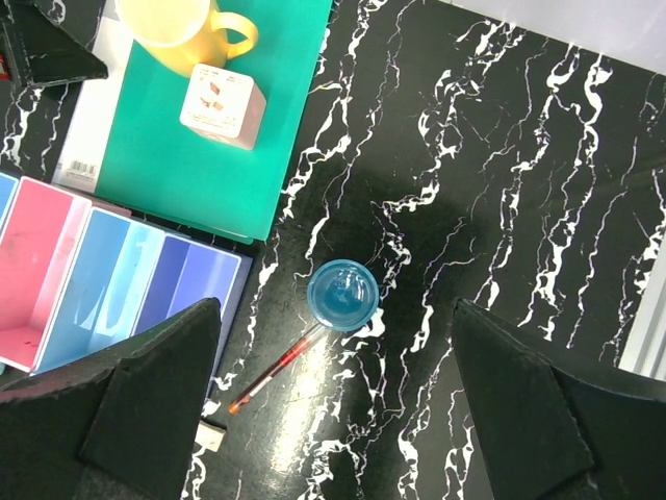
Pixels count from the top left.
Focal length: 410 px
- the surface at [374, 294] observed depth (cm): 36.5
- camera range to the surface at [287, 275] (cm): 44.1
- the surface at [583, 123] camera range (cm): 43.4
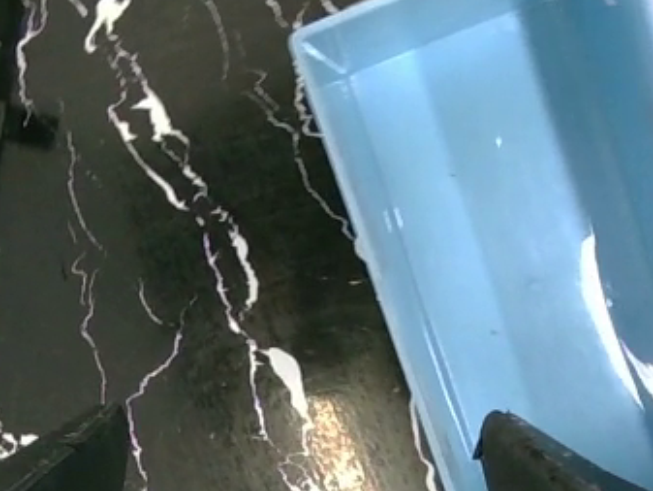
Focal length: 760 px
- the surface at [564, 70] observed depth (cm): 22.9
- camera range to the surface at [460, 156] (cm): 23.5
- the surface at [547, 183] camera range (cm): 23.2
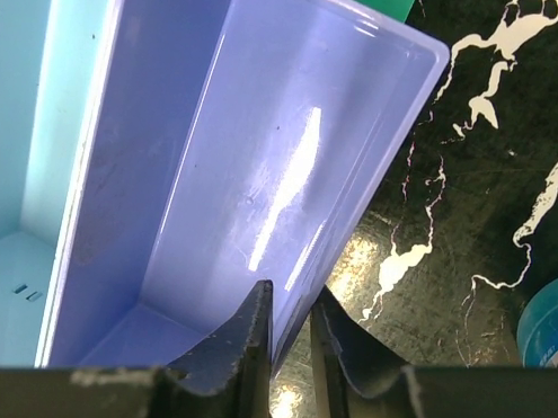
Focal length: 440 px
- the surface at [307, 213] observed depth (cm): 18.2
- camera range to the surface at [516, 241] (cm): 16.8
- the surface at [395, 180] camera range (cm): 17.5
